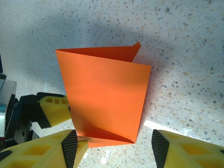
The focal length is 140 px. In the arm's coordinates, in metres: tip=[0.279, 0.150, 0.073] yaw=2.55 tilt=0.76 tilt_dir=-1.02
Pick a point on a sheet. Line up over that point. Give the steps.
Sheet: at (105, 95)
Going straight down, the gripper lands at: (156, 109)
Offset right in the image: about -0.044 m
Offset up in the image: about 0.015 m
Image right, in the arm's axes = (cos(yaw), sin(yaw)) = (cos(2.55), sin(2.55)) = (-0.830, 0.558)
Image up, in the arm's axes = (-sin(yaw), cos(yaw)) = (-0.558, -0.830)
Move = offset right * image right + offset up * image up = -0.044 * (-0.830, 0.558) + 0.015 * (-0.558, -0.830) = (0.028, -0.037) m
Goal = tip + move = (0.279, 0.150) + (0.028, -0.037) = (0.307, 0.113) m
Distance to move = sqrt(0.028^2 + (-0.037)^2) = 0.046 m
Lined up already (within 0.02 m)? 0.046 >= 0.02, so no
